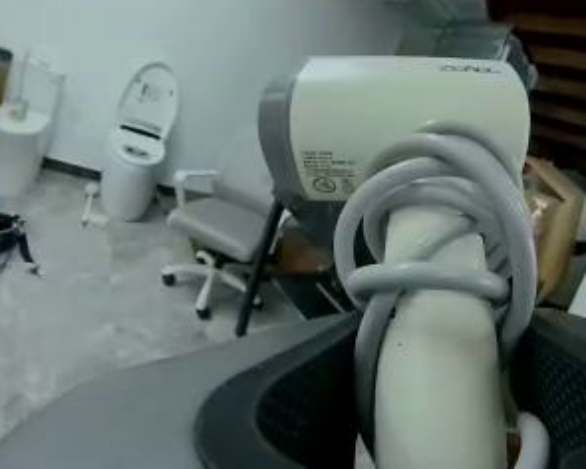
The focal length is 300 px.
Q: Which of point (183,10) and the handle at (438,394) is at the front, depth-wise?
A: handle at (438,394)
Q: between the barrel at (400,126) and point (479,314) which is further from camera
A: barrel at (400,126)
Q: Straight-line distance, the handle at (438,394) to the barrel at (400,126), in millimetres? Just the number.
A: 84
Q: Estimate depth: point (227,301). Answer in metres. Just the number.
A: 1.730
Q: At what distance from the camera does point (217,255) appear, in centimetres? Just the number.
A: 176.0
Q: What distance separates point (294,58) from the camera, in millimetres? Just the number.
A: 2442
